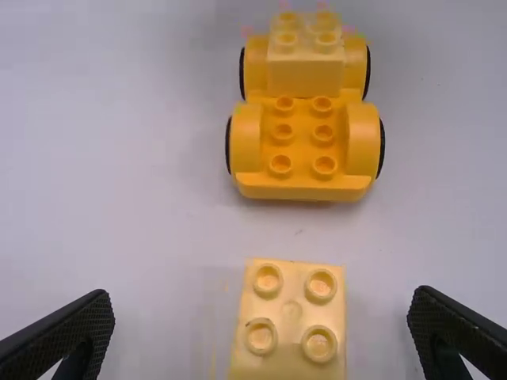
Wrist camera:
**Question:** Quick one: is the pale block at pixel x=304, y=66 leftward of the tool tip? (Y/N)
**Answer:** N

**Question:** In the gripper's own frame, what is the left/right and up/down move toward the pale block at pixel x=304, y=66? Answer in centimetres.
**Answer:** 1.8 centimeters to the right, then 6.3 centimeters up

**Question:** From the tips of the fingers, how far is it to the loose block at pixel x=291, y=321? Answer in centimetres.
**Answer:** 1.0 centimeters

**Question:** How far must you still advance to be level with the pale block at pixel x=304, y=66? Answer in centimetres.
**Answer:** 6.7 centimeters

